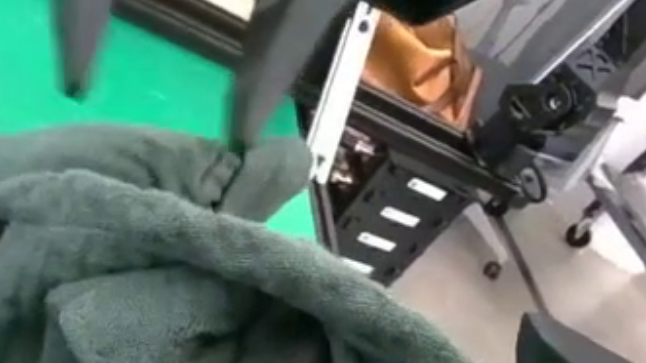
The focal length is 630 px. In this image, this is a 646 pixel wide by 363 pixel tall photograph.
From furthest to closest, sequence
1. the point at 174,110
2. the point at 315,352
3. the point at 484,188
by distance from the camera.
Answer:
the point at 484,188 > the point at 174,110 > the point at 315,352

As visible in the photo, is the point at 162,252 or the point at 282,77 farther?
the point at 282,77

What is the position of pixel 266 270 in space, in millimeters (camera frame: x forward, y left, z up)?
(95, 8, -13)

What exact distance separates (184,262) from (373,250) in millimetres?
606

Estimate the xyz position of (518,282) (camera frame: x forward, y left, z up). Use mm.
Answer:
(2491, -786, -405)

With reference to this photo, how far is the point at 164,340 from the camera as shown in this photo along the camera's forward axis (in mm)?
99

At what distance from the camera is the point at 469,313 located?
7.026ft

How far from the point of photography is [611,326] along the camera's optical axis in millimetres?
2661

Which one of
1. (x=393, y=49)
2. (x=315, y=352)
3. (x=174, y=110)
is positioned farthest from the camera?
(x=393, y=49)

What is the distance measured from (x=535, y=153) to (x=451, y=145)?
0.294ft

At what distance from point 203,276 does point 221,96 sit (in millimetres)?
414

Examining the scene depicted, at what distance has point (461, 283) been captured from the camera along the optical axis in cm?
224.4

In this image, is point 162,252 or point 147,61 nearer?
point 162,252

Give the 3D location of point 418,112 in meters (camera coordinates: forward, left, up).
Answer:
(0.694, -0.105, 0.075)

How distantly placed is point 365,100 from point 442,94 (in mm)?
637

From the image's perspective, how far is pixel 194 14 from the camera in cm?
55.4

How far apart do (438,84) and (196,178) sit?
1.176 metres

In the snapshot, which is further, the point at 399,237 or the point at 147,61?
the point at 399,237

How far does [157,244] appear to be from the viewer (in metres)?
0.100

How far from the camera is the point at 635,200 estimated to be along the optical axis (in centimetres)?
259.5

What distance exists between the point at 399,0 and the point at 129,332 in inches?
5.72

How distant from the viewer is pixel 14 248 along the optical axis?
0.344 feet

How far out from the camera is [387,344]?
0.090 meters
